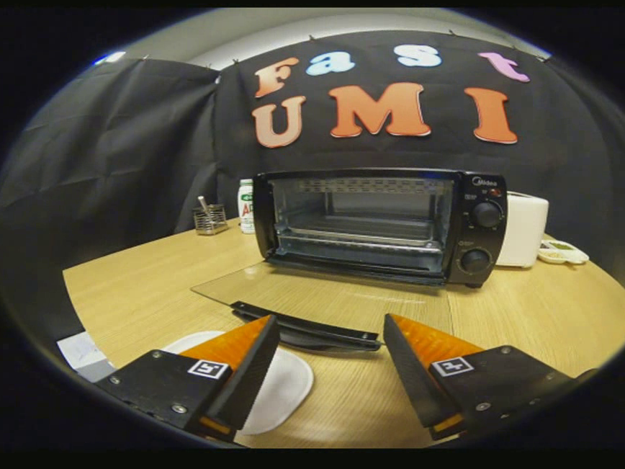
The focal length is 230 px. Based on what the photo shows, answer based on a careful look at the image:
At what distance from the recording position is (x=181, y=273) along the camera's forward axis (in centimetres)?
40.1

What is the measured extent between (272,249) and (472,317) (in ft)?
1.082

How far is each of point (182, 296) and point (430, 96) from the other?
932 millimetres

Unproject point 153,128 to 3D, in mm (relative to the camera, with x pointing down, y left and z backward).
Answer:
(-563, 772, -777)

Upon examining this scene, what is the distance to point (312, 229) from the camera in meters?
0.399

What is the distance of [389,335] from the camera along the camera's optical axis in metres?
0.128

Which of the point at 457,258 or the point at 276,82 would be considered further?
the point at 276,82

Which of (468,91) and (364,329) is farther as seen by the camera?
(468,91)

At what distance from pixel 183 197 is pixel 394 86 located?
1135 mm

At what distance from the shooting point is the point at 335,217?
1.658 feet

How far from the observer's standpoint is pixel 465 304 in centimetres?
23.2

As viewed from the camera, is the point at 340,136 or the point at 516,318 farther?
the point at 340,136

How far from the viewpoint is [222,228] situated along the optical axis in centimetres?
74.9

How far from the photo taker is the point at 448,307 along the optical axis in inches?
9.20

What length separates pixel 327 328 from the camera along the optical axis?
19.3 cm

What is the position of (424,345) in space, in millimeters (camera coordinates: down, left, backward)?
(65, -55, -94)

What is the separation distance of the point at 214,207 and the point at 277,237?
1.403 ft
